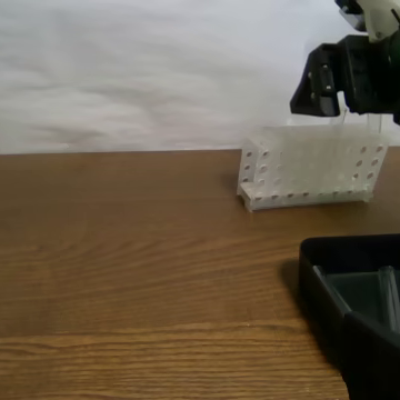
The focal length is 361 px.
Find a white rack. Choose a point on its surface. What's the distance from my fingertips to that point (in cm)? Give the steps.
Where the fingertips would meet: pixel (159, 334), depth: about 9.6 cm
White rack: pixel (312, 168), depth: about 46.0 cm
Ahead = object depth - fingertip depth = 46.0 - 9.6 = 36.4 cm
Right of the fingertips: about 19.7 cm
Down from the fingertips: about -7.8 cm
Straight-line distance = sqrt(ahead^2 + right^2 + down^2) = sqrt(36.4^2 + 19.7^2 + (-7.8)^2) = 42.1 cm
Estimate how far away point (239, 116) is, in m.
0.616
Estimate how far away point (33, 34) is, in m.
0.525
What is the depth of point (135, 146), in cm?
63.1
